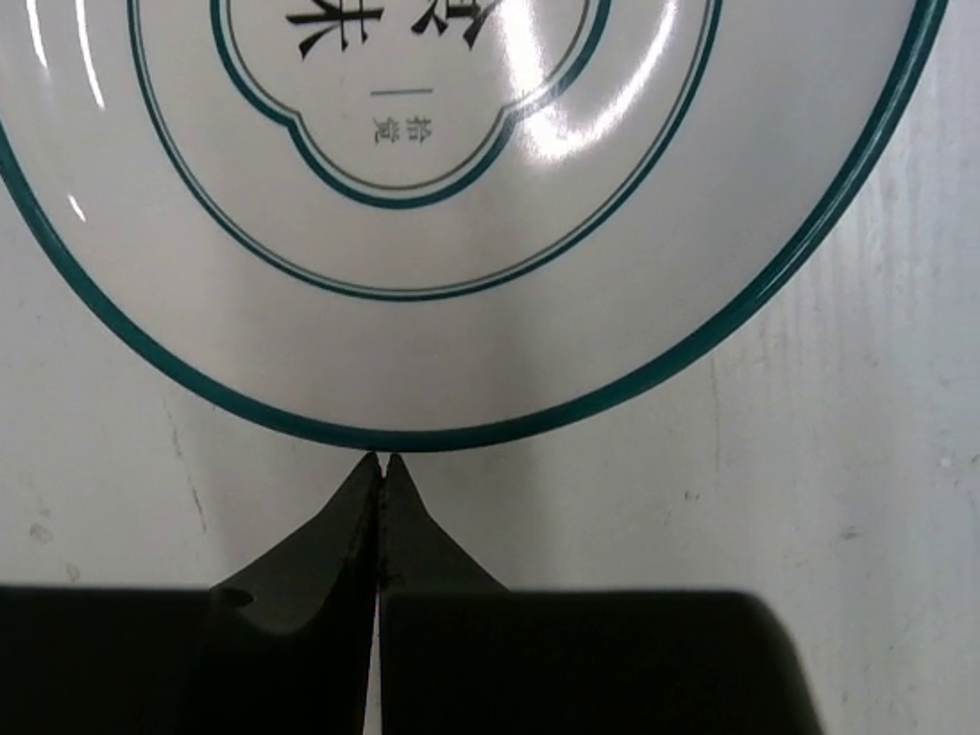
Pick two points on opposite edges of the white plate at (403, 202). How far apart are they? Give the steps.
Physical span ~ 19.1 cm
Opposite edges: (16, 202), (848, 202)
Apparent span = 848 - 16 = 832 px
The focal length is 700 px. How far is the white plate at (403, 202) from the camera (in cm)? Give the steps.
Depth = focal length * physical span / apparent span = 700 * 19.1 / 832 = 16.1 cm
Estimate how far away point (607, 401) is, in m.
0.15
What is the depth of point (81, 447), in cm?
19.6
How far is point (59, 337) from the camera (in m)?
0.19
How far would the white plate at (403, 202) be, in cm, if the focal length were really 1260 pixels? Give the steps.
Depth = focal length * physical span / apparent span = 1260 * 19.1 / 832 = 28.9 cm
